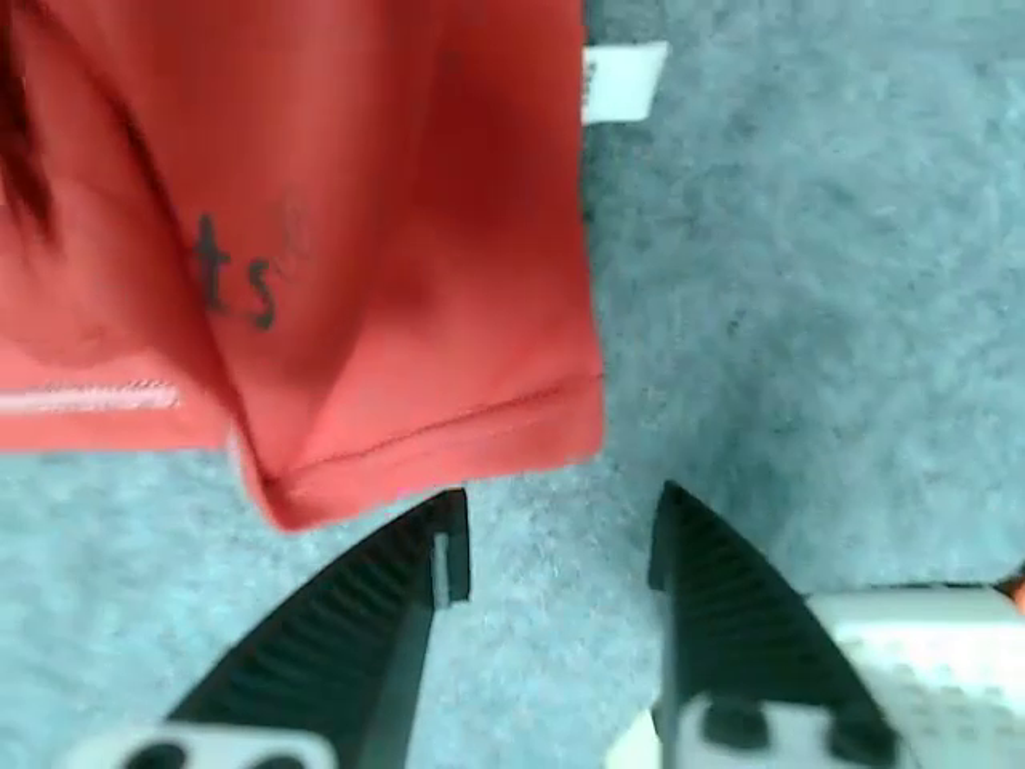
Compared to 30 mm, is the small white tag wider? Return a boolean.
false
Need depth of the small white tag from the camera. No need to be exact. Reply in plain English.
From the lens, the small white tag is about 125 mm away.
